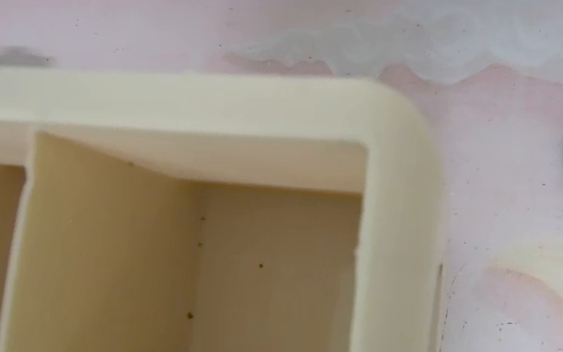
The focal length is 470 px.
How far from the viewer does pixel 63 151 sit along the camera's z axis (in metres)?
0.092

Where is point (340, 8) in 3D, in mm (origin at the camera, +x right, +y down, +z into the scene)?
(49, -120, 375)

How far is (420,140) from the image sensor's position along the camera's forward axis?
6.2cm

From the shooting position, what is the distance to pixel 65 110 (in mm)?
81

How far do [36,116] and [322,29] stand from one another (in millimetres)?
318

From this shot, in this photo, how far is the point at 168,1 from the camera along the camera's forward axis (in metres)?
0.428

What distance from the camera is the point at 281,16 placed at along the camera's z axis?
0.391 m

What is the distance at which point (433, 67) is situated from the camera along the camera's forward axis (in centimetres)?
34.3

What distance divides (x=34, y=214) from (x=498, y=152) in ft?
0.992

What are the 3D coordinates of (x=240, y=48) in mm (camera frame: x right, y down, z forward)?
(-29, -94, 399)

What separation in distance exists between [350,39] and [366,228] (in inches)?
12.89

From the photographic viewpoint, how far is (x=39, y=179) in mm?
87

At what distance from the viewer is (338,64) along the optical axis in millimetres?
368

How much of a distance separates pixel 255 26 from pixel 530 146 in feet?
0.751

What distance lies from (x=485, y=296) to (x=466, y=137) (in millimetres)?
105

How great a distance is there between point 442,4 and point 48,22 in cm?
34.3

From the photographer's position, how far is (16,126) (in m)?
0.090

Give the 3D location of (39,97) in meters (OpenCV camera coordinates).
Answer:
(-0.038, -0.011, 0.084)
